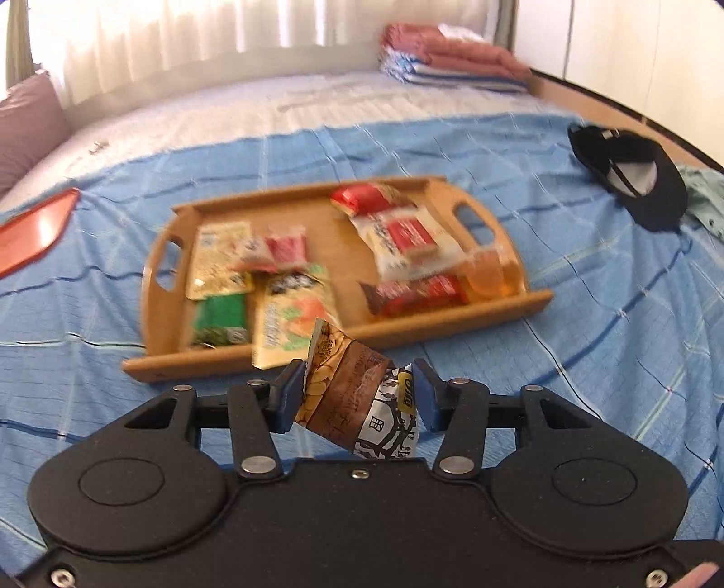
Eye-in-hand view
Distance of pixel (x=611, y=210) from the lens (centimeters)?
44.7
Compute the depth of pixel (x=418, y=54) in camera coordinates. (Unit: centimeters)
102.8
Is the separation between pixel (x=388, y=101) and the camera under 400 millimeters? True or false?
False.
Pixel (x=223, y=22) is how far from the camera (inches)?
39.6
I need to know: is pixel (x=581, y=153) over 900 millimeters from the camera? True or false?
False.
